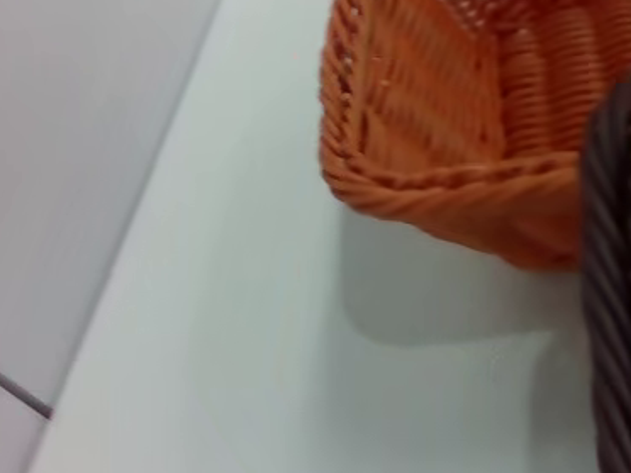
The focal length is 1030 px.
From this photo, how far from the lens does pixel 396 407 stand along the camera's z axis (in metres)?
0.377

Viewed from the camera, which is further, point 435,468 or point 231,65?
point 231,65

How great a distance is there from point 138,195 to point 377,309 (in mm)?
172

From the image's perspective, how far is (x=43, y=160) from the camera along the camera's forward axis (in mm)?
472

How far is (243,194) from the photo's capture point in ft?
1.601

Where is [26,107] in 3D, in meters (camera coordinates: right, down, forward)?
(-0.125, -0.056, 0.462)

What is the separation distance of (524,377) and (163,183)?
228 mm

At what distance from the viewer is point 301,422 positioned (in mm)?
392

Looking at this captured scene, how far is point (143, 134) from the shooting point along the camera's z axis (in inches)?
21.05

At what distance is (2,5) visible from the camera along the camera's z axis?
44.9 cm

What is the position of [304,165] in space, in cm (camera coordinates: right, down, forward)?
(-0.5, -3.3, 48.2)

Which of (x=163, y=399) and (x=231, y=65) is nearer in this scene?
(x=163, y=399)

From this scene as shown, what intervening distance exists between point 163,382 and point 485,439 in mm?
151

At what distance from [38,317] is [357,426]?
170 millimetres

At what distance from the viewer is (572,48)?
1.470ft

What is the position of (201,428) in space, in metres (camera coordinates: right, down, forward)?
(-0.045, 0.076, 0.415)

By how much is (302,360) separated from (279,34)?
0.209 m

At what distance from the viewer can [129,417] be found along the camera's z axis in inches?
17.25

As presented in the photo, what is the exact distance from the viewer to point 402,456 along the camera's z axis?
363 millimetres

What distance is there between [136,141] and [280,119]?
7.7 cm
